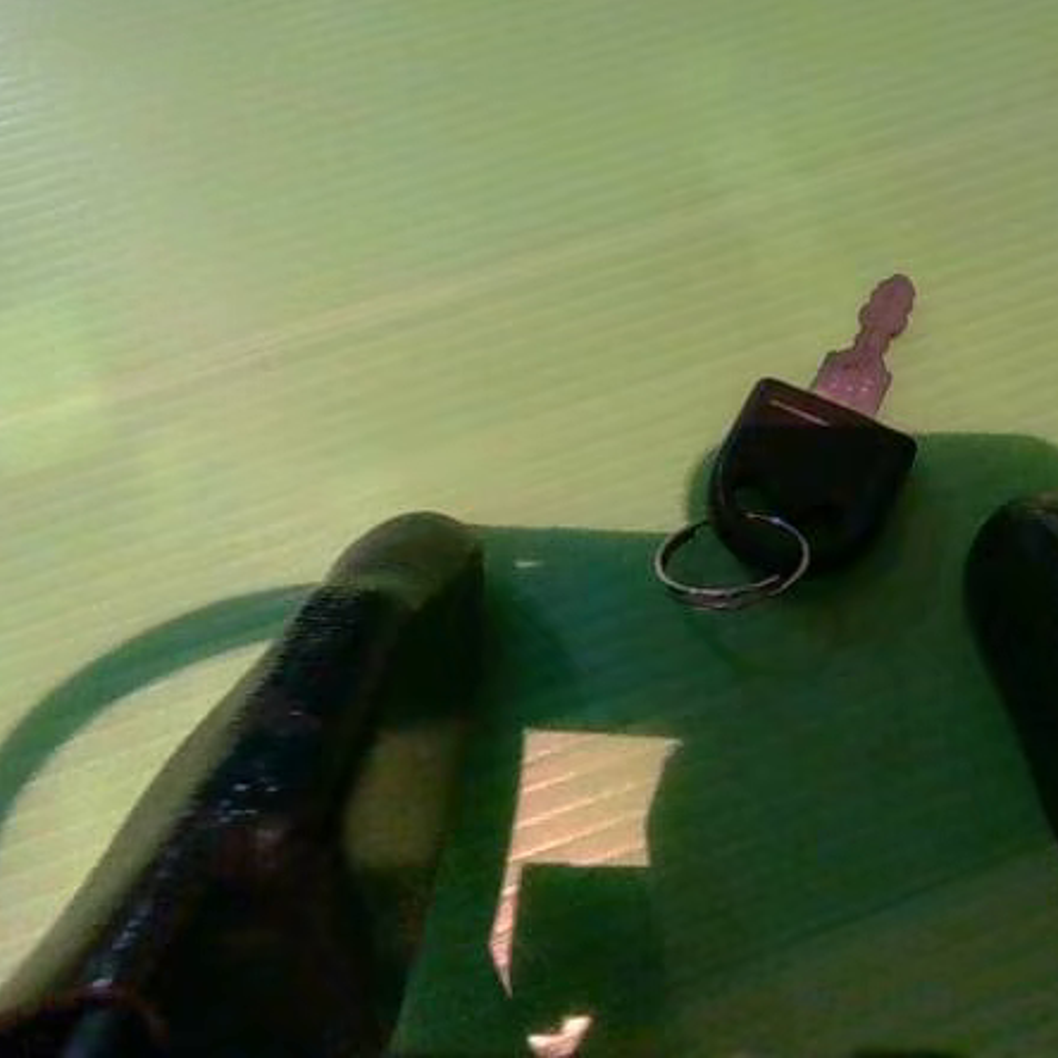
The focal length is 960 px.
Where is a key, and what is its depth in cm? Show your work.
Position in the image: (813, 451)
Edges: (758, 386), (912, 463)
Size in the image = √((912 − 758)² + (463 − 386)²) = 172 px
Actual size ≈ 2.0 cm
Depth = focal length × actual size / size in the image = 960 × 2.0 / 172 = 11.2 cm
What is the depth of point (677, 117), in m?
0.135
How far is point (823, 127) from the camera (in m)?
0.134
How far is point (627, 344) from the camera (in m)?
0.121
